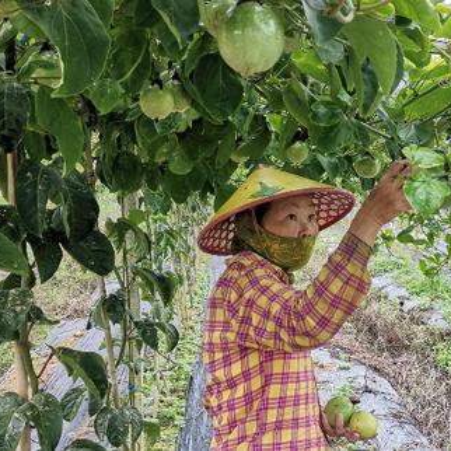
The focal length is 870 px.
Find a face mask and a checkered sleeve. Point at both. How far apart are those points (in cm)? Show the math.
Face mask: at (272, 244), depth ≈ 239.8 cm
Checkered sleeve: at (300, 307), depth ≈ 208.7 cm
Difference across the image ≈ 16.5 cm
Depth difference = 239.8 − 208.7 = 31.1 cm
Total distance = √(difference across the image² + depth difference²) = √(16.5² + 31.1²) = 35.2 cm
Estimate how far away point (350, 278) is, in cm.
205.8
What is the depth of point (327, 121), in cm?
167.2
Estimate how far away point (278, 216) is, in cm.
237.7
